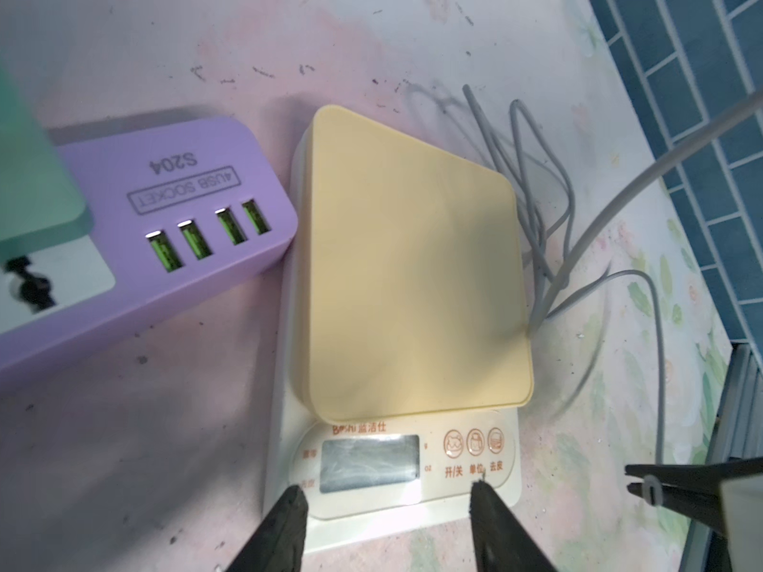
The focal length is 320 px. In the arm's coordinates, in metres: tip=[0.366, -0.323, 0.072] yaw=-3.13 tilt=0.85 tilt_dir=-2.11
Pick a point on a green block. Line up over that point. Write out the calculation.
Green block: pixel (11, 199)
Spot straight below the gripper: (339, 463)
Error right in the picture ≈ -0.095 m
Error up in the picture ≈ 0.069 m
Picture right, in the arm's axes = (cos(yaw), sin(yaw)) = (cos(-3.13), sin(-3.13)) = (-1.000, -0.012)
Picture up, in the arm's axes = (-sin(yaw), cos(yaw)) = (0.012, -1.000)
Move = error right × picture right + error up × picture up = -0.095 × (-1.000, -0.012) + 0.069 × (0.012, -1.000) = (0.096, -0.068) m
New position = tip + move = (0.366, -0.323) + (0.096, -0.068) = (0.462, -0.391) m
Length of the move = √(0.096² + (-0.068)²) = 0.118 m
Lined up before moving (within 0.02 m)? 0.118 ≥ 0.02, so no
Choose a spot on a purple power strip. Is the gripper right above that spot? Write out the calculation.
Purple power strip: pixel (157, 177)
Spot straight below the gripper: (339, 463)
Error right in the picture ≈ -0.069 m
Error up in the picture ≈ 0.090 m
Picture right, in the arm's axes = (cos(yaw), sin(yaw)) = (cos(-3.13), sin(-3.13)) = (-1.000, -0.012)
Picture up, in the arm's axes = (-sin(yaw), cos(yaw)) = (0.012, -1.000)
Move = error right × picture right + error up × picture up = -0.069 × (-1.000, -0.012) + 0.090 × (0.012, -1.000) = (0.070, -0.089) m
New position = tip + move = (0.366, -0.323) + (0.070, -0.089) = (0.436, -0.412) m
Length of the move = √(0.070² + (-0.089)²) = 0.113 m
Lined up (within 0.02 m)? 0.113 ≥ 0.02, so no
